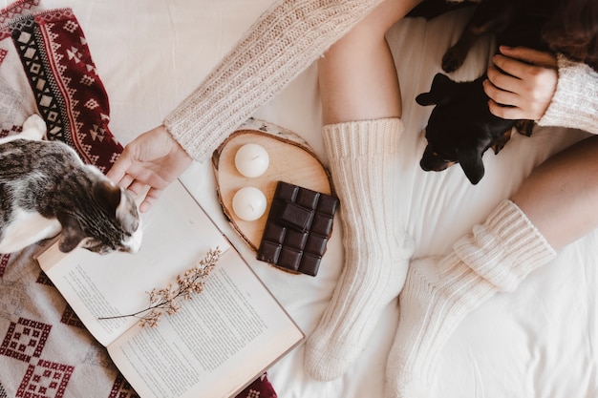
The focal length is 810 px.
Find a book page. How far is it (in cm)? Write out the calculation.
Pixel: (138, 269)
Endpoints: (72, 305), (207, 218)
Span in pixels = sqrt((207 - 72)**2 + (305 - 218)**2) = 161 px
Physical span ~ 20.6 cm
Distance = focal length * physical span / span in pixels = 810 * 20.6 / 161 = 103.6 cm
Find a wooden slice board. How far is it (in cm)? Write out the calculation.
Pixel: (279, 169)
Endpoints: (221, 204), (306, 143)
Span in pixels = sqrt((306 - 221)**2 + (204 - 143)**2) = 105 px
Physical span ~ 13.9 cm
Distance = focal length * physical span / span in pixels = 810 * 13.9 / 105 = 107.2 cm
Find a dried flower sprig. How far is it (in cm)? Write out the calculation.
Pixel: (175, 292)
Endpoints: (99, 319), (221, 254)
Span in pixels = sqrt((221 - 99)**2 + (319 - 254)**2) = 138 px
Physical span ~ 17.4 cm
Distance = focal length * physical span / span in pixels = 810 * 17.4 / 138 = 102.1 cm
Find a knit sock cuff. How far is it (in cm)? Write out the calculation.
Pixel: (504, 247)
Endpoints: (458, 255), (546, 240)
Span in pixels = sqrt((546 - 458)**2 + (255 - 240)**2) = 89 px
Physical span ~ 11.2 cm
Distance = focal length * physical span / span in pixels = 810 * 11.2 / 89 = 101.9 cm
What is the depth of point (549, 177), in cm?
100.6
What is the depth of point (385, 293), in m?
1.048
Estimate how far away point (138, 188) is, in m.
1.008
